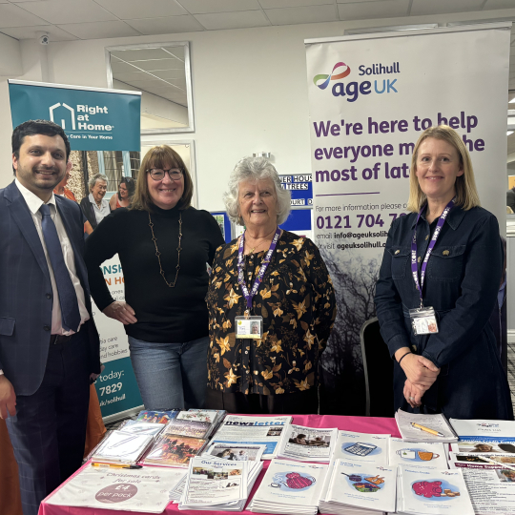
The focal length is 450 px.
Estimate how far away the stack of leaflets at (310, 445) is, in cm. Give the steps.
Opposite edges: (280, 440), (334, 446)
Real size ≈ 15.8 cm
Apparent size = √((334 − 280)² + (446 − 440)²) = 54 px
Depth = focal length × real size ÷ apparent size = 450 × 15.8 ÷ 54 = 131.7 cm
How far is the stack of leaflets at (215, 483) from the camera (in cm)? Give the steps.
Opposite edges: (179, 508), (261, 461)
Real size ≈ 23.4 cm
Apparent size = √((261 − 179)² + (508 − 461)²) = 95 px
Depth = focal length × real size ÷ apparent size = 450 × 23.4 ÷ 95 = 110.8 cm
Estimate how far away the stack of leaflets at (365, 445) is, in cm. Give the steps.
Opposite edges: (335, 445), (388, 450)
Real size ≈ 15.2 cm
Apparent size = √((388 − 335)² + (450 − 445)²) = 53 px
Depth = focal length × real size ÷ apparent size = 450 × 15.2 ÷ 53 = 129.1 cm
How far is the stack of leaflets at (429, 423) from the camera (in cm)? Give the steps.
Opposite edges: (397, 424), (453, 430)
Real size ≈ 17.2 cm
Apparent size = √((453 − 397)² + (430 − 424)²) = 56 px
Depth = focal length × real size ÷ apparent size = 450 × 17.2 ÷ 56 = 138.2 cm
